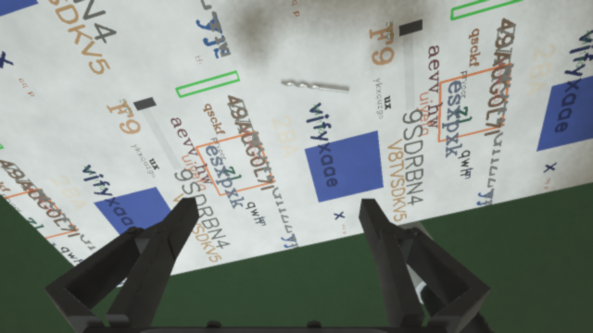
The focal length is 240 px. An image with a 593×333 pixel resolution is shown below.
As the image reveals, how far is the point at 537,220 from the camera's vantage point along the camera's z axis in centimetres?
131.1

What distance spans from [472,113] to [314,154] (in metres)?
0.206

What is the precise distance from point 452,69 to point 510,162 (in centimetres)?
17.4

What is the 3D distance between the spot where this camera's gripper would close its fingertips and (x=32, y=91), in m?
0.328

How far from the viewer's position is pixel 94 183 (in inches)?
13.01

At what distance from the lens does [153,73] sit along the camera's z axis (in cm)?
26.9

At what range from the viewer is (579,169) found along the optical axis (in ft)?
1.158

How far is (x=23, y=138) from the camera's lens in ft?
0.973

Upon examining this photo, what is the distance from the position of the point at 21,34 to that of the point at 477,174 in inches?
22.60

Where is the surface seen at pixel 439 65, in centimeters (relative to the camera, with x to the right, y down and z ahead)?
(16.5, -11.7, 27.7)

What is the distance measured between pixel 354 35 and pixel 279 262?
132.5cm

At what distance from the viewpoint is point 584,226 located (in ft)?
4.414

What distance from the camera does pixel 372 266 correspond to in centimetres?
143.0

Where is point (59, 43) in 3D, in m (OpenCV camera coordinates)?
(-0.248, -0.129, 0.251)

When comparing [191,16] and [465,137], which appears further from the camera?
[465,137]

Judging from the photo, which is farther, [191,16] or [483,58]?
[483,58]

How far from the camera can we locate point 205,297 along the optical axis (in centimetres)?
149.7

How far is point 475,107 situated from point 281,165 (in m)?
0.259

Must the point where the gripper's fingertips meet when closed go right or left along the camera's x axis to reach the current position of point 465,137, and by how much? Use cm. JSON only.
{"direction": "right", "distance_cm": 23.8}

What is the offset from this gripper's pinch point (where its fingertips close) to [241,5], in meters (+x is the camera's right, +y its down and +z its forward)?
(-0.044, -0.191, 0.081)

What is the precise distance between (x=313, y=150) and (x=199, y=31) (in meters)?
0.186

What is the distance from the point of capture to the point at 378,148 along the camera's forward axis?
0.323m

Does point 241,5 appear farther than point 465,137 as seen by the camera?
No

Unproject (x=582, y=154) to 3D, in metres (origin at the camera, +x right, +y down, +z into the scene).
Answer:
(0.405, -0.018, 0.341)
